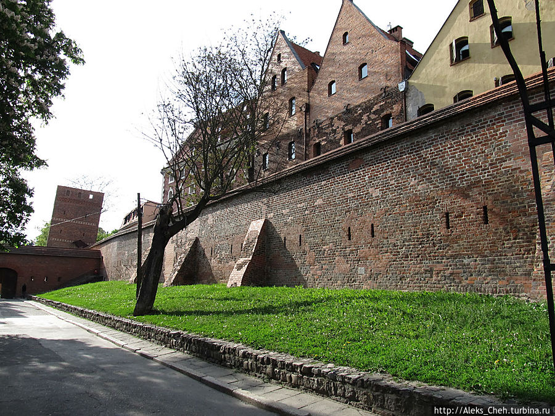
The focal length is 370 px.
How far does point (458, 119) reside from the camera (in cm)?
950

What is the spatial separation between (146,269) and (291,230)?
5.54m

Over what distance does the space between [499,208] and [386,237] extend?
3149 mm

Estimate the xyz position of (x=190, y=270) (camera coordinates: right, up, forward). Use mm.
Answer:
(-4829, -3506, 20422)

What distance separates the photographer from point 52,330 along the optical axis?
1234cm

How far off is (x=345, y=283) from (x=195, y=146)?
8661mm

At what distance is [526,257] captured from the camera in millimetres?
7785

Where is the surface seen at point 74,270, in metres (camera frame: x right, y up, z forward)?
(-21.51, -6.59, 38.78)

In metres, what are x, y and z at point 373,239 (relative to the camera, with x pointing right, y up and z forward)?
(2.91, -0.95, 11.11)

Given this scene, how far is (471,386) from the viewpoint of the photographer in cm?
407

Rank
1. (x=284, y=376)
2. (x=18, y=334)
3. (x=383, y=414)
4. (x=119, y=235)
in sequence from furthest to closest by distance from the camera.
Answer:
(x=119, y=235) > (x=18, y=334) > (x=284, y=376) > (x=383, y=414)

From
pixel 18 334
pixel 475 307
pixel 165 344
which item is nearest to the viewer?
pixel 475 307

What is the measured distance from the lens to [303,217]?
14.0 meters

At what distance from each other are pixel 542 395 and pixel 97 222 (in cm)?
5899

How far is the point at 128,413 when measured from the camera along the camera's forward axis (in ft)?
15.0

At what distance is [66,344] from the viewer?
9.54m

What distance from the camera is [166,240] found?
42.4 feet

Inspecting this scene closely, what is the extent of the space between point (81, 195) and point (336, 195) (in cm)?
5158

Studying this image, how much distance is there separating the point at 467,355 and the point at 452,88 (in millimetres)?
14410

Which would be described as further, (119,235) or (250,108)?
(119,235)

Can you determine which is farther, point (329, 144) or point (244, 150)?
point (329, 144)

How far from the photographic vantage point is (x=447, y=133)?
31.8ft
